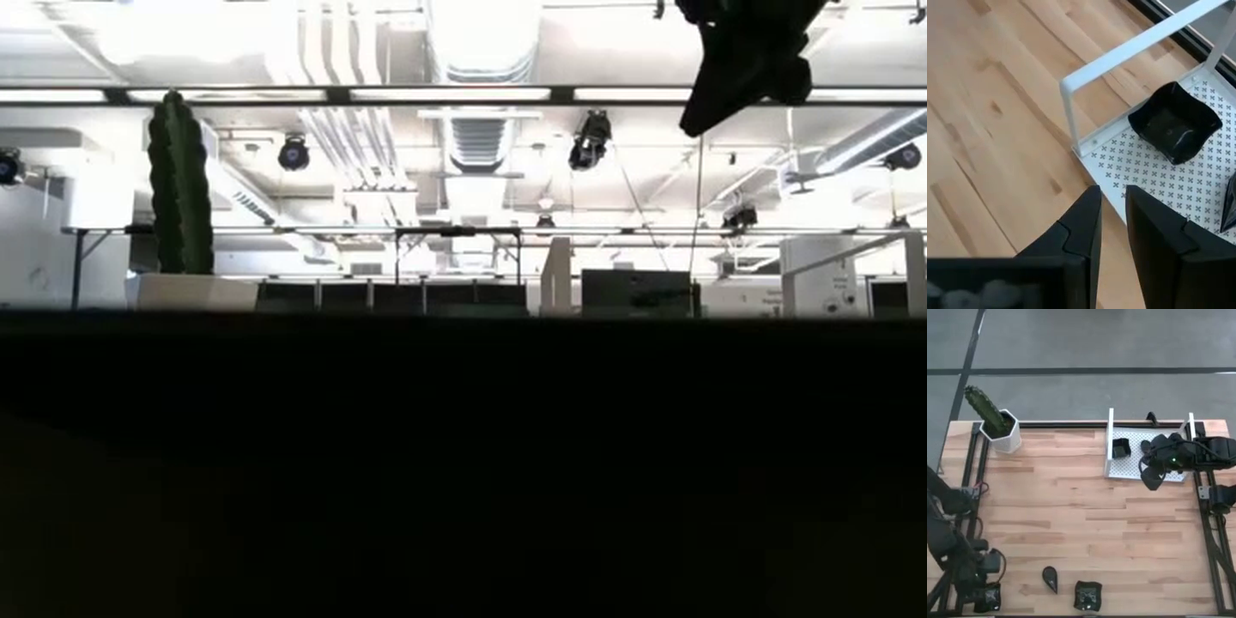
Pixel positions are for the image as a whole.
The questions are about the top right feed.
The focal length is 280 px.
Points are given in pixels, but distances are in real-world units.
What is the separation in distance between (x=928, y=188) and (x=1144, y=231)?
13.92 inches

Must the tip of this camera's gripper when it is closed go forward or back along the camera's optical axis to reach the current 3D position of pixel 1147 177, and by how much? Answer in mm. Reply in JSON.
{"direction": "forward", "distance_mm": 238}

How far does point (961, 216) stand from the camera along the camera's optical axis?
1.139ft

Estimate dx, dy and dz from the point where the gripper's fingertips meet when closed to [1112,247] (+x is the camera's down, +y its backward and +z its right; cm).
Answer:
(9.0, -21.4, 2.1)

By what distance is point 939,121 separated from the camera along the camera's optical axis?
0.397 m

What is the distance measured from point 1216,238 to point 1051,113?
343 millimetres

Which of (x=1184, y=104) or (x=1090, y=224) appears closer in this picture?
(x=1090, y=224)

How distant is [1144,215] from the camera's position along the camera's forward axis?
80 millimetres

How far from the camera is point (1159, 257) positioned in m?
0.069

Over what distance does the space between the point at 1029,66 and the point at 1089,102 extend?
11.0cm

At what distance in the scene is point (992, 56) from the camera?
1.418 ft

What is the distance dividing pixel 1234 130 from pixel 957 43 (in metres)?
0.432

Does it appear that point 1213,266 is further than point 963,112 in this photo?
No

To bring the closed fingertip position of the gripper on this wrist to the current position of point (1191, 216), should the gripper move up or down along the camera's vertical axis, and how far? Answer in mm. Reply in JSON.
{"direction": "down", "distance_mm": 56}

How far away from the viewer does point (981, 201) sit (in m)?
0.352

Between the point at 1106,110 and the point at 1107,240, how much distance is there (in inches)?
6.78

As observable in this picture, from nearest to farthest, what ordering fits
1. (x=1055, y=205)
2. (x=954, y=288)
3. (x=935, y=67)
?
(x=954, y=288), (x=1055, y=205), (x=935, y=67)

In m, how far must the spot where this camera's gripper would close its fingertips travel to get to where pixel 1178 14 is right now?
0.205

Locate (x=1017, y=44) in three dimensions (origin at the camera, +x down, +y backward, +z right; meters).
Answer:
(-0.171, -0.438, -0.099)

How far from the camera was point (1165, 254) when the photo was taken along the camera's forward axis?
65mm

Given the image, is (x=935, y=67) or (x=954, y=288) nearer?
(x=954, y=288)

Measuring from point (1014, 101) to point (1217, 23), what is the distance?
1.546 m

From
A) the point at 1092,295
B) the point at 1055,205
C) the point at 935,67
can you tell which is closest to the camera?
the point at 1092,295

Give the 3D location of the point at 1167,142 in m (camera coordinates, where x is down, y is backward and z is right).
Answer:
(-0.016, -0.359, 0.112)

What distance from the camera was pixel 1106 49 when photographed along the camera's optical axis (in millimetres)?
425

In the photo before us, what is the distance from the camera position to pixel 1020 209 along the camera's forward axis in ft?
1.135

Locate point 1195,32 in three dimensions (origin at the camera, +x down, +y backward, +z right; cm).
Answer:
(-18.1, -40.9, 17.0)
